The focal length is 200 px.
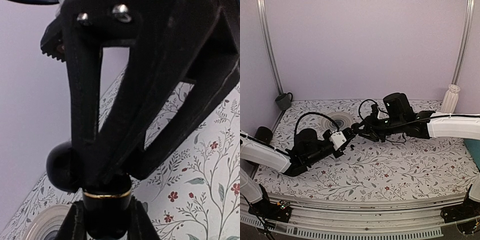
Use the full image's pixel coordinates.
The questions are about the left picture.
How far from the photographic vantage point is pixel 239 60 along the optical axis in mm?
78

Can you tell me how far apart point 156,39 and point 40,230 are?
0.45 m

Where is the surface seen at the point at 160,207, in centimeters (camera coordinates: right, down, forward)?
(6.2, 13.3, 27.4)

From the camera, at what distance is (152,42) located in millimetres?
50

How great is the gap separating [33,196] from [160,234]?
40.7 centimetres

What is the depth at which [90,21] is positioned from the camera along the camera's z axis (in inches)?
2.64

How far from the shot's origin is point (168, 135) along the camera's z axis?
0.299 feet

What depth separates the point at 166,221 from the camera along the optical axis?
0.25m

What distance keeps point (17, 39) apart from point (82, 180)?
1.968ft

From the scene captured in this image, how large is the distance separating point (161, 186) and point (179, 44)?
0.944 ft

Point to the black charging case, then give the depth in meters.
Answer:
(106, 214), 0.073 meters

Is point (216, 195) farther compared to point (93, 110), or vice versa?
point (216, 195)

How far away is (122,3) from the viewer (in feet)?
0.17

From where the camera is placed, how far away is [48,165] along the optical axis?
77mm

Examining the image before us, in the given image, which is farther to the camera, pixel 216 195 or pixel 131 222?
pixel 216 195

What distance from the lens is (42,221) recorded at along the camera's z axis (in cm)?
38.0

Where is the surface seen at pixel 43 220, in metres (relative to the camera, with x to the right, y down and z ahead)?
(-0.170, 0.231, 0.382)

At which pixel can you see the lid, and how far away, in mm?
(61,168), 75 mm

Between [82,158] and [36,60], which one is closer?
[82,158]
